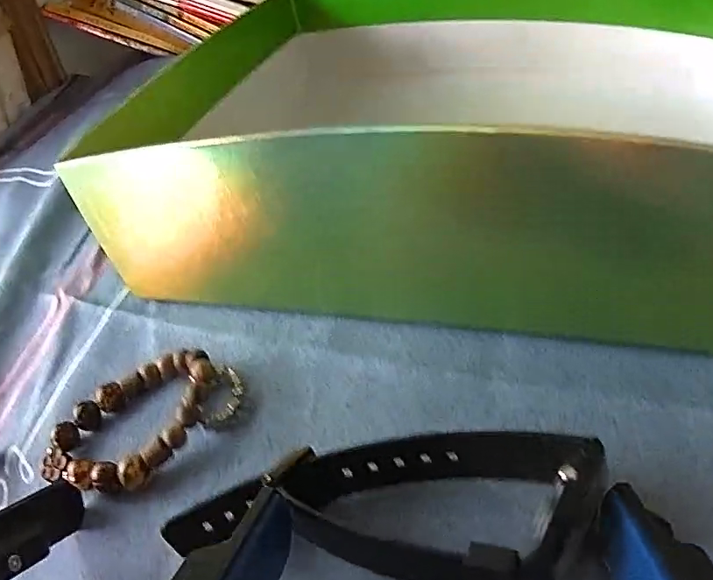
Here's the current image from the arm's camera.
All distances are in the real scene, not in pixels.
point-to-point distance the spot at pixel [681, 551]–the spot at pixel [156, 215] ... 6.9 inches
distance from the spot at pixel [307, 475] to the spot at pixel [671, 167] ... 4.5 inches
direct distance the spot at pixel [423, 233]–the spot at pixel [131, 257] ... 4.7 inches
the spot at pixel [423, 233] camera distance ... 5.7 inches
